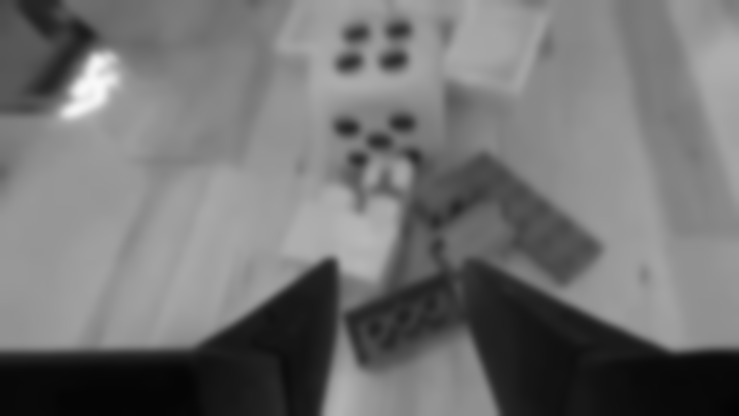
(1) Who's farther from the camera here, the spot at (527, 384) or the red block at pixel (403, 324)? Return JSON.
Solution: {"value": "red block at pixel (403, 324)"}
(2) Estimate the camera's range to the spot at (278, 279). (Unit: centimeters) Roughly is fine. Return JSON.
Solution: {"value_cm": 25}
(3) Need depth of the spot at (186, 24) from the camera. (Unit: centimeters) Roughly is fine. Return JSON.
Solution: {"value_cm": 39}
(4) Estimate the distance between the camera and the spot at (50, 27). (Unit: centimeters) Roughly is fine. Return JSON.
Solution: {"value_cm": 42}
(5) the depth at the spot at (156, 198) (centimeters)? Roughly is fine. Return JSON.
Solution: {"value_cm": 30}
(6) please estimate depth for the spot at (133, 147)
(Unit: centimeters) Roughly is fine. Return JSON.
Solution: {"value_cm": 33}
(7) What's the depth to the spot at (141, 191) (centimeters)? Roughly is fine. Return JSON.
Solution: {"value_cm": 29}
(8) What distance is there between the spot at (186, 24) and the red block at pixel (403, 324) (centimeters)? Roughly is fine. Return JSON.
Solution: {"value_cm": 38}
